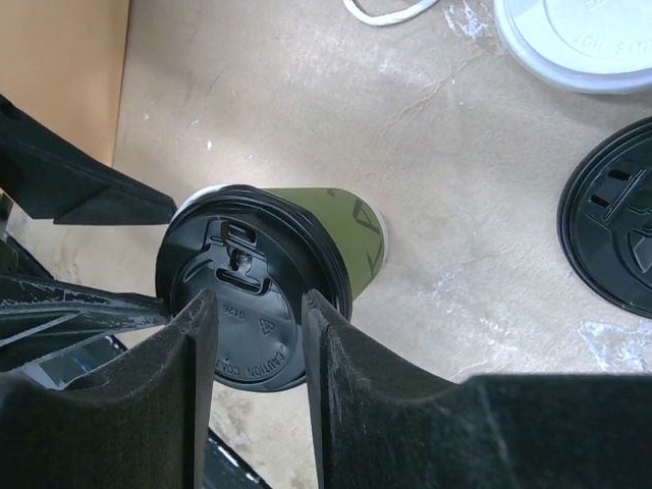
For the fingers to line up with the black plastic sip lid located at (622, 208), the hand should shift 15.1 centimeters right.
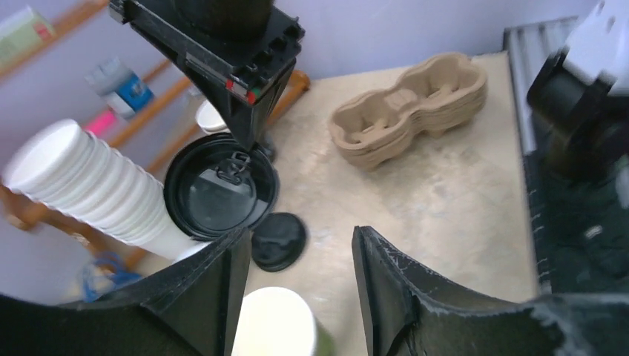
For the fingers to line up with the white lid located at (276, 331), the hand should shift 2.9 centimeters left.
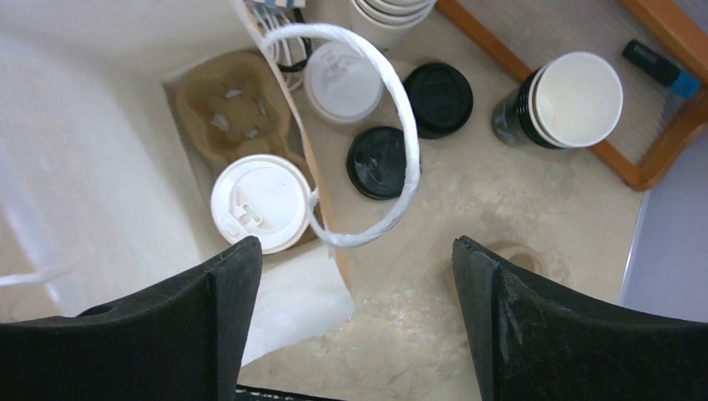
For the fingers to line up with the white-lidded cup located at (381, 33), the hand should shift 2.3 centimeters right.
